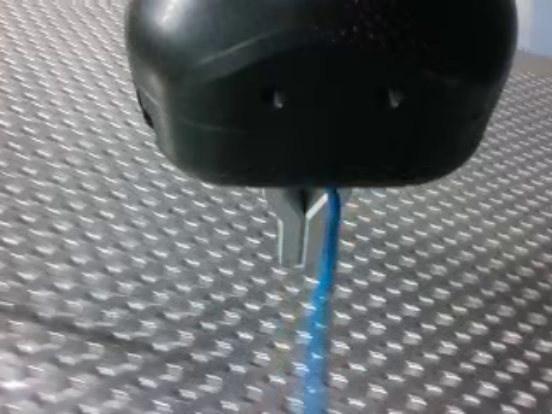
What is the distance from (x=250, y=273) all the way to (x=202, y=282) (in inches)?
1.17

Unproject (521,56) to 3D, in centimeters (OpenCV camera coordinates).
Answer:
(29.7, -18.2, 65.1)

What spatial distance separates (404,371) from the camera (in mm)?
279

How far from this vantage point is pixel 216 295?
0.964 ft

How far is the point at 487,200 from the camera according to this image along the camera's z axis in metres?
0.410

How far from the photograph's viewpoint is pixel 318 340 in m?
0.284

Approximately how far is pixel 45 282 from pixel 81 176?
90mm

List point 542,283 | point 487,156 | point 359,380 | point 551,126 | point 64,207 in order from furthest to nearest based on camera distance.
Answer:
1. point 551,126
2. point 487,156
3. point 542,283
4. point 64,207
5. point 359,380

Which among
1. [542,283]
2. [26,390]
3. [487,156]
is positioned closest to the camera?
[26,390]

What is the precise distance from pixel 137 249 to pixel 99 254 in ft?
0.071

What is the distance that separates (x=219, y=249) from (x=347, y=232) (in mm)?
89

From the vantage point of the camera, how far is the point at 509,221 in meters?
0.395

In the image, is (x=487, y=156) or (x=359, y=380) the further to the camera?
(x=487, y=156)

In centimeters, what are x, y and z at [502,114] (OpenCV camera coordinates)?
(22.0, -9.0, 52.2)

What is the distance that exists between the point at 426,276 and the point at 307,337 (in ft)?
0.323

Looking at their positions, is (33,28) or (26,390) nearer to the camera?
(26,390)

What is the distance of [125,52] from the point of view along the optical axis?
1.561ft

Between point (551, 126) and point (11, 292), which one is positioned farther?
point (551, 126)

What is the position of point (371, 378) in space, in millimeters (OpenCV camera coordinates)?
(50, 89, 272)

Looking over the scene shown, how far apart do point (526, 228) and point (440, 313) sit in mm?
125

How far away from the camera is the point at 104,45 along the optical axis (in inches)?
18.84

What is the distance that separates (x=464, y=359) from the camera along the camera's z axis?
293 millimetres

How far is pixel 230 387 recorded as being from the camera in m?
0.255
